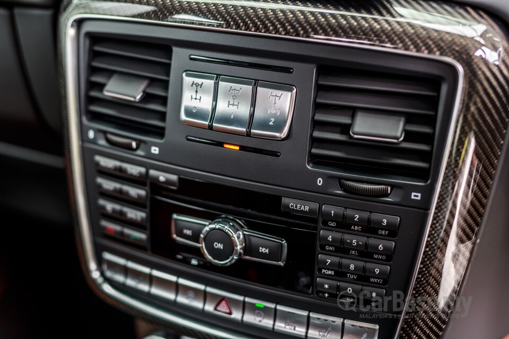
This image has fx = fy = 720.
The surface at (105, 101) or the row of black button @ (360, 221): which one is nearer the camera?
the row of black button @ (360, 221)

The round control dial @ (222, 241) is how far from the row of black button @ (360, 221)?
approx. 9.9 cm

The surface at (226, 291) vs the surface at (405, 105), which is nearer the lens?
the surface at (405, 105)

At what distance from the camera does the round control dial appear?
approx. 50.0 cm

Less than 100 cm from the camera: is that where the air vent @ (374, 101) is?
yes

